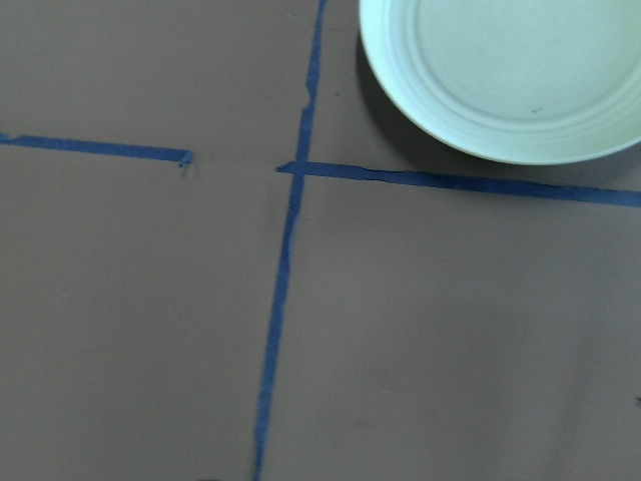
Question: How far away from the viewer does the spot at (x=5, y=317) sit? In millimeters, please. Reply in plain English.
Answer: The spot at (x=5, y=317) is at a depth of 391mm.

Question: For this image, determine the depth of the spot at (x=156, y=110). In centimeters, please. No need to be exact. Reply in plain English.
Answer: In camera coordinates, the spot at (x=156, y=110) has a depth of 38cm.

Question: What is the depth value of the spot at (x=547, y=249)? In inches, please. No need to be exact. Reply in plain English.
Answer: The spot at (x=547, y=249) has a depth from the camera of 12in.

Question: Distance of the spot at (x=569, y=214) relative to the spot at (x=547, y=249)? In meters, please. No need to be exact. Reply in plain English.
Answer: As the crow flies, the spot at (x=547, y=249) to the spot at (x=569, y=214) is 0.03m.

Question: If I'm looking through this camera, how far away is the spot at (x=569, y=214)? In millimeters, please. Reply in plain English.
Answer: The spot at (x=569, y=214) has a depth from the camera of 305mm.

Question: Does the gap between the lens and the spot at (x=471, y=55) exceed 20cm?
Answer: yes

